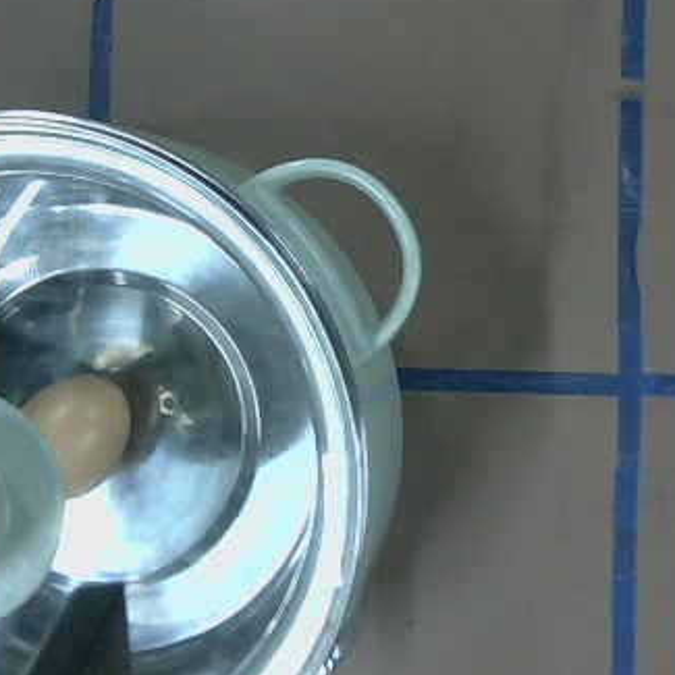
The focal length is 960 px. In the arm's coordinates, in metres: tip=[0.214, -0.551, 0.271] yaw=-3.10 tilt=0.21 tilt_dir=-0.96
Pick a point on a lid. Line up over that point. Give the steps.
Lid: pixel (3, 256)
Going straight down, the gripper lands at: (442, 430)
Gap right in the image ≈ -0.173 m
Gap up in the image ≈ 0.077 m
Image right, in the arm's axes = (cos(yaw), sin(yaw)) = (cos(-3.10), sin(-3.10)) = (-0.999, -0.042)
Image up, in the arm's axes = (-sin(yaw), cos(yaw)) = (0.042, -0.999)
Move = gap right · image right + gap up · image up = -0.173 · (-0.999, -0.042) + 0.077 · (0.042, -0.999) = (0.176, -0.070) m
Target = tip + move = (0.214, -0.551) + (0.176, -0.070) = (0.390, -0.621) m
Distance to move = √(0.176² + (-0.070)²) = 0.189 m
Lined up before moving (within 0.02 m)? 0.189 ≥ 0.02, so no
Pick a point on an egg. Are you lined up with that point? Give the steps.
Egg: pixel (82, 412)
Going straight down, the gripper lands at: (442, 430)
Gap right in the image ≈ -0.138 m
Gap up in the image ≈ 0.015 m
Image right, in the arm's axes = (cos(yaw), sin(yaw)) = (cos(-3.10), sin(-3.10)) = (-0.999, -0.042)
Image up, in the arm's axes = (-sin(yaw), cos(yaw)) = (0.042, -0.999)
Move = gap right · image right + gap up · image up = -0.138 · (-0.999, -0.042) + 0.015 · (0.042, -0.999) = (0.138, -0.009) m
Target = tip + move = (0.214, -0.551) + (0.138, -0.009) = (0.352, -0.560) m
Distance to move = √(0.138² + (-0.009)²) = 0.138 m
Lined up (within 0.02 m)? 0.138 ≥ 0.02, so no
